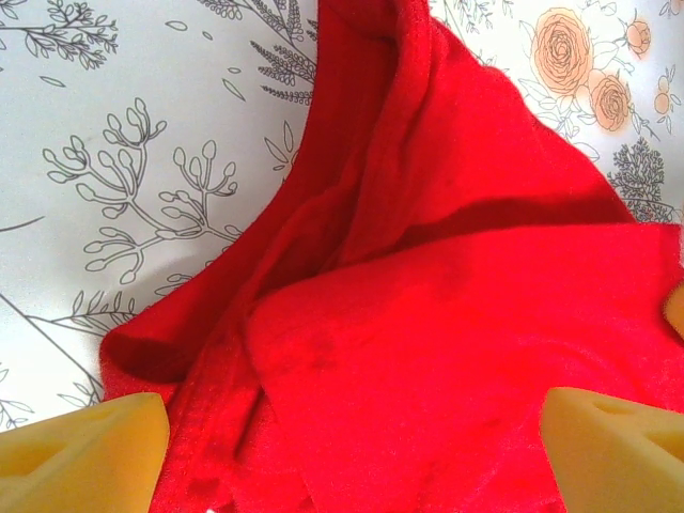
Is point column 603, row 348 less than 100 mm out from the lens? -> No.
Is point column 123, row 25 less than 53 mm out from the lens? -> No.
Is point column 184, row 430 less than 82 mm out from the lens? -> No.
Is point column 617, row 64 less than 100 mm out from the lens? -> No.
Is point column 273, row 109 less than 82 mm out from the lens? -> No.
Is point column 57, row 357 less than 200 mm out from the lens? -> Yes.
